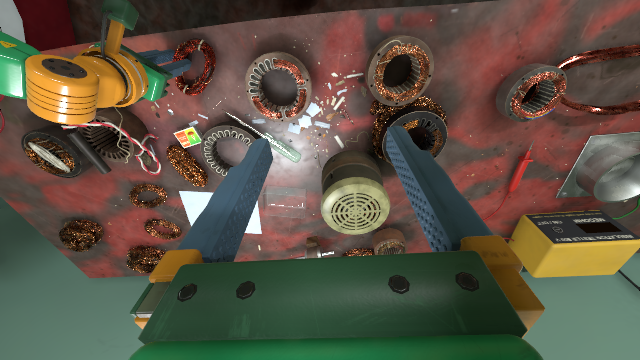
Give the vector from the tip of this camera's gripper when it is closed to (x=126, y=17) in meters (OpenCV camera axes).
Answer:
(-0.225, -0.159, 0.103)

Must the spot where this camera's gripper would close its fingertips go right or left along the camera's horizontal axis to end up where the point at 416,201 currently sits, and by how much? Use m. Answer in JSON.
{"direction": "right", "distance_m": 0.038}

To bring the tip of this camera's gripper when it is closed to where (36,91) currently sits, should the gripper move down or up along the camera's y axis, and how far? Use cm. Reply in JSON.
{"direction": "up", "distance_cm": 5.9}

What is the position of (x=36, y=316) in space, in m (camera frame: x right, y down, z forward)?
(-0.954, 0.459, 0.796)

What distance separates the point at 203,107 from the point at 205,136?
6.1cm

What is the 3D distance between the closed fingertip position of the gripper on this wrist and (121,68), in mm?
302

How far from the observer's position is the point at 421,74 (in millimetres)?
402

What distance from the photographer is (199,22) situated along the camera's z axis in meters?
1.05

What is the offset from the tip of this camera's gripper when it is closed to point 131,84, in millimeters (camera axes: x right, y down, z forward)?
(-249, -98, 139)

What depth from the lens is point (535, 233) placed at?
60.7cm

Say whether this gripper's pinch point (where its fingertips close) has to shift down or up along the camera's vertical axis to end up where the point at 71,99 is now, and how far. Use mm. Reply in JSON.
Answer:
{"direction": "up", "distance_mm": 56}

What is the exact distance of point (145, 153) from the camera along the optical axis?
56.7cm

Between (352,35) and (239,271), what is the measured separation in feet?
1.54

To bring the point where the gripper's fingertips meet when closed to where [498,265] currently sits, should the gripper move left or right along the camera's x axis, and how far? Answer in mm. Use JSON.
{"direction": "right", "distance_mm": 45}

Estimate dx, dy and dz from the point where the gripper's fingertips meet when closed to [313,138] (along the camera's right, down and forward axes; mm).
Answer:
(-20, -70, 376)

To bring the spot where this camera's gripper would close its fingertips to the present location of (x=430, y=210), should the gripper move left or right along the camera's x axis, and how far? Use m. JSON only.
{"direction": "right", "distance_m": 0.038}

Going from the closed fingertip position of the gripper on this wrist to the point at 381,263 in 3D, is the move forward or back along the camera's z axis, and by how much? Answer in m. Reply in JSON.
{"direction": "back", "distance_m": 0.106}

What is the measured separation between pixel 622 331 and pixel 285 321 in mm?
990

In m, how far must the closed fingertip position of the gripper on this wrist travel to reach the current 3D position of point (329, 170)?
0.36

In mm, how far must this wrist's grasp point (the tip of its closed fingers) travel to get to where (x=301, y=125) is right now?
373
